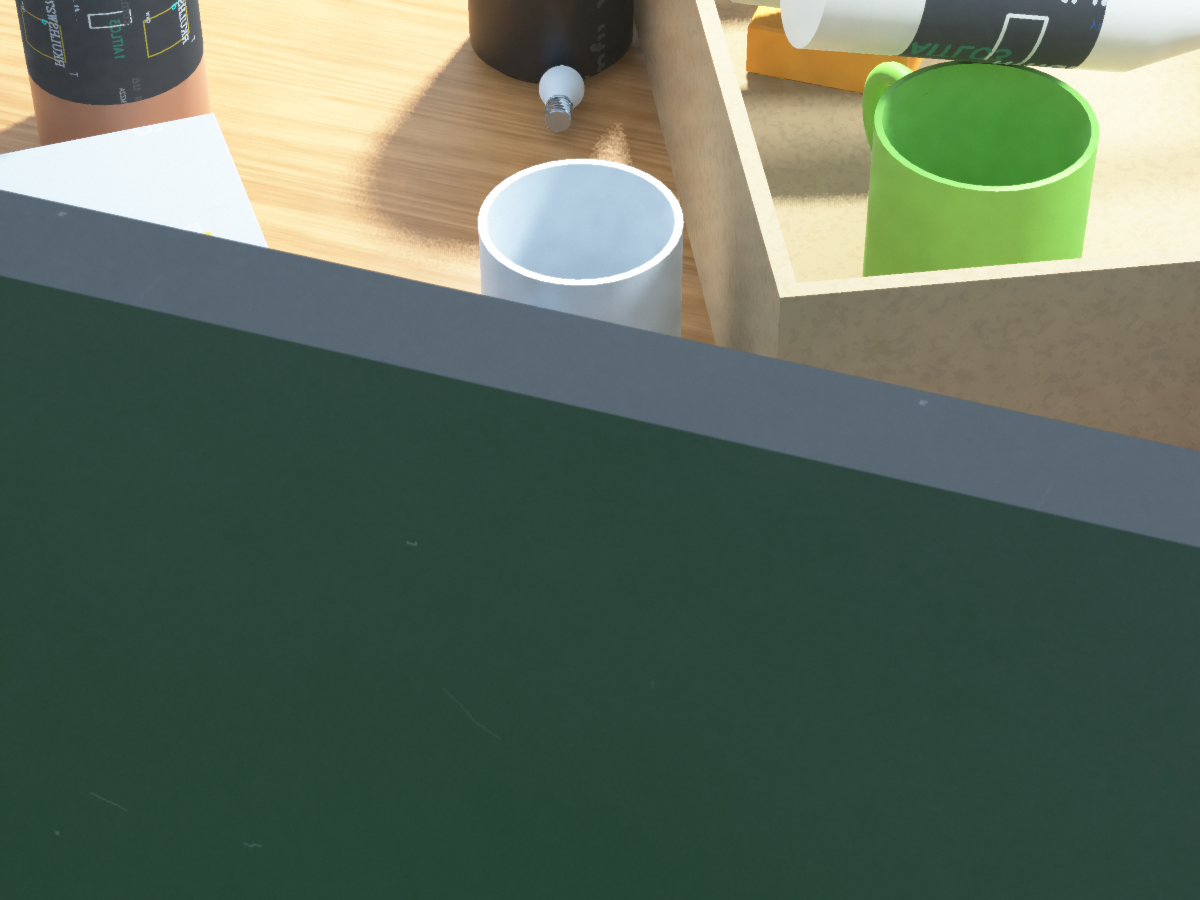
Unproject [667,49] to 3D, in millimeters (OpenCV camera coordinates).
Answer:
(29, -170, 1179)

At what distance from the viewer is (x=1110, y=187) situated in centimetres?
118.5

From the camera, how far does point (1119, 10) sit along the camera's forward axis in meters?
1.086

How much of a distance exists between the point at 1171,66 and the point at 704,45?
11.17 inches

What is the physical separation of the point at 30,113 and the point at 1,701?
761 millimetres

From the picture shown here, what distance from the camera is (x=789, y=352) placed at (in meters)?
0.965

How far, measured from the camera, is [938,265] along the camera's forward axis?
1.084 metres

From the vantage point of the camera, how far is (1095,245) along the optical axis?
1.156 metres

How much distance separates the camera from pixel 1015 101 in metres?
1.124

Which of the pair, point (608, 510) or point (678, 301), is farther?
point (678, 301)

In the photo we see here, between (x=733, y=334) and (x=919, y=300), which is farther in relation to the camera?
(x=733, y=334)

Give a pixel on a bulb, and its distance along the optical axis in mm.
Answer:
[560,96], 1214 mm

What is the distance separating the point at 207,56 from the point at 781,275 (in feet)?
1.346

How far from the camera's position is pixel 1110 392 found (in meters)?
0.998

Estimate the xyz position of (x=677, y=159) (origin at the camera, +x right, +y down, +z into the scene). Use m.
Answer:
(0.033, -0.124, 1.180)

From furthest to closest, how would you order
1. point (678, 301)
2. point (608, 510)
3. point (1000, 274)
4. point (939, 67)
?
point (939, 67) > point (678, 301) > point (1000, 274) > point (608, 510)

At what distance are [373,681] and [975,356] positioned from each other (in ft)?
1.767

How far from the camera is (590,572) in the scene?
1.431 ft
